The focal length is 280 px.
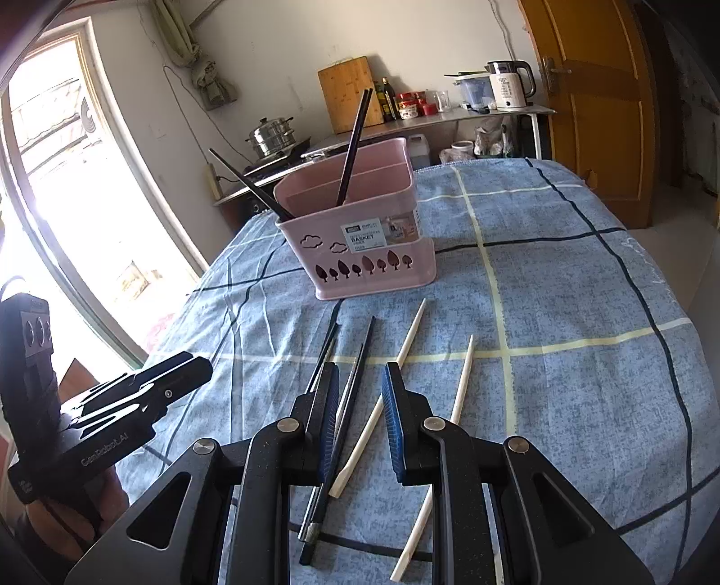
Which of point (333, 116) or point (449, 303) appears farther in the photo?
point (333, 116)

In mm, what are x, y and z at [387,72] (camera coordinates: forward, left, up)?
(1159, -166, 1296)

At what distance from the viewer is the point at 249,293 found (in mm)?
403

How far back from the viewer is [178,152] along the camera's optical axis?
114.2cm

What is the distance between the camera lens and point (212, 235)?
1439 mm

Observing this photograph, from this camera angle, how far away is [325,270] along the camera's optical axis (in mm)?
319

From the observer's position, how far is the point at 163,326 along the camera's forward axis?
2.08 metres

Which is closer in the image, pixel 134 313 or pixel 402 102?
pixel 402 102

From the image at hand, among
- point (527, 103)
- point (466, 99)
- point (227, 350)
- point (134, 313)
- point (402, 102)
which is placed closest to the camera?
point (227, 350)

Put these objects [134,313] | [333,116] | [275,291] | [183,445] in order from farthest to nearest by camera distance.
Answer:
1. [134,313]
2. [333,116]
3. [275,291]
4. [183,445]

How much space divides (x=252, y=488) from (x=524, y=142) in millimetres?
1702

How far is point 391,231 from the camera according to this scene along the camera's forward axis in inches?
10.23

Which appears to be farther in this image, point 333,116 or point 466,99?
point 333,116

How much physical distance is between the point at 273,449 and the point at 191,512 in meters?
0.03

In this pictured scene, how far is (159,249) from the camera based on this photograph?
1.39 metres

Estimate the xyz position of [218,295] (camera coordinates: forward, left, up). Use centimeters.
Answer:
(44.0, 24.2, 1.1)

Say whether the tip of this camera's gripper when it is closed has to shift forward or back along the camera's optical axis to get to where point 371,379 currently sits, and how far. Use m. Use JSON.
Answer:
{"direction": "forward", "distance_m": 0.104}

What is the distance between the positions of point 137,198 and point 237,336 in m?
1.45

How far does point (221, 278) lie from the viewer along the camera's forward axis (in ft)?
1.61

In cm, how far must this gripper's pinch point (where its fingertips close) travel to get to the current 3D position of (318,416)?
4.6

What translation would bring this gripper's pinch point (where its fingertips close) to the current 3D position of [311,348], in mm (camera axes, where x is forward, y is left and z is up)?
(153, 50, -12)

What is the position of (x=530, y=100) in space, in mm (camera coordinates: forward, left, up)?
(827, -794, 930)

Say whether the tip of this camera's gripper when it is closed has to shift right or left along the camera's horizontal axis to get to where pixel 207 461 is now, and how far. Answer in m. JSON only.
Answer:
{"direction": "left", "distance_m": 0.043}

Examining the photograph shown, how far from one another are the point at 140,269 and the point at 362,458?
4422 mm

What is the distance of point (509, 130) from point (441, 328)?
152.1 centimetres

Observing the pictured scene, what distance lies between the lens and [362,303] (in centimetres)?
30.3

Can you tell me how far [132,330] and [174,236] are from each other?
2034 millimetres
